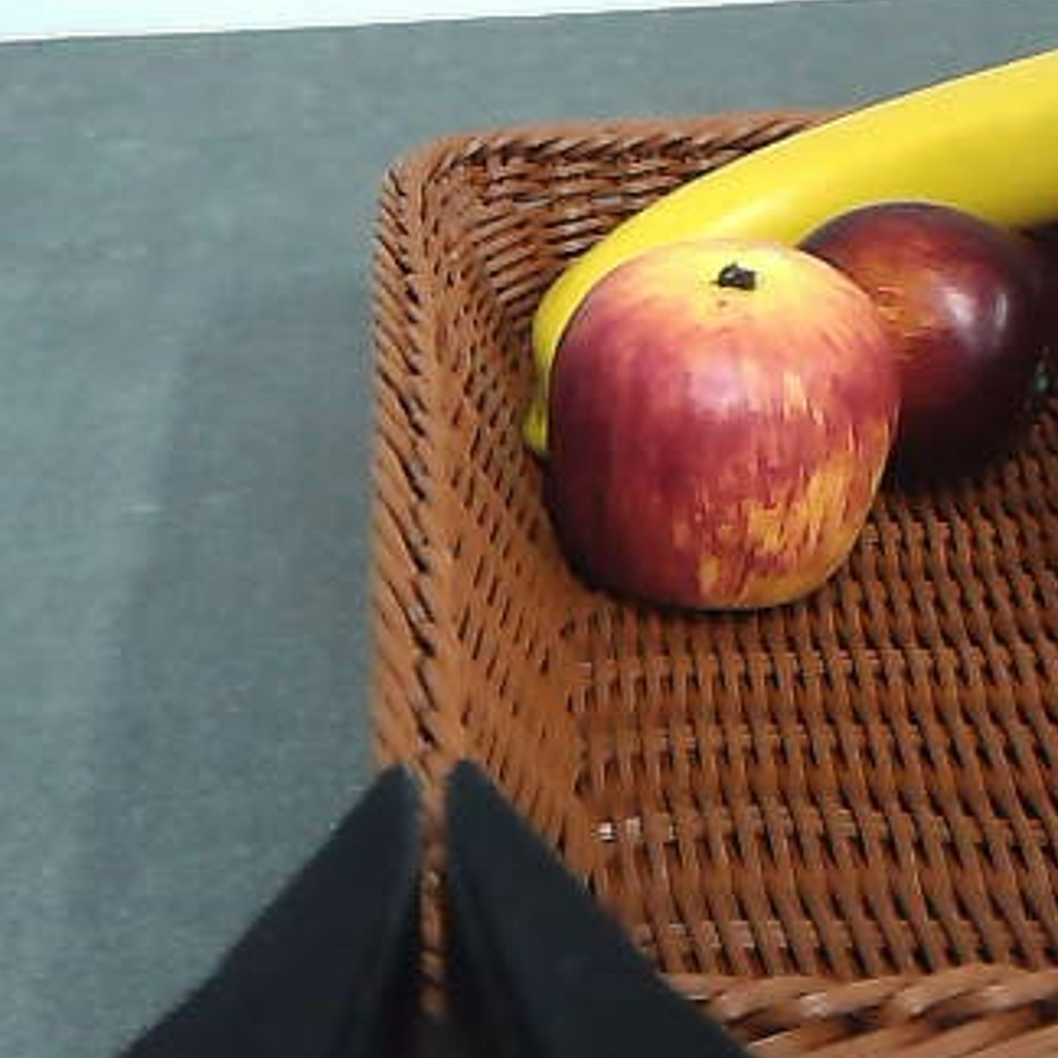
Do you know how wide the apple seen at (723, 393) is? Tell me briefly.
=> The span of the apple seen at (723, 393) from edge to edge is 67 mm.
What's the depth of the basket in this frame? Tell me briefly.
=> In camera coordinates, the basket has a depth of 265 mm.
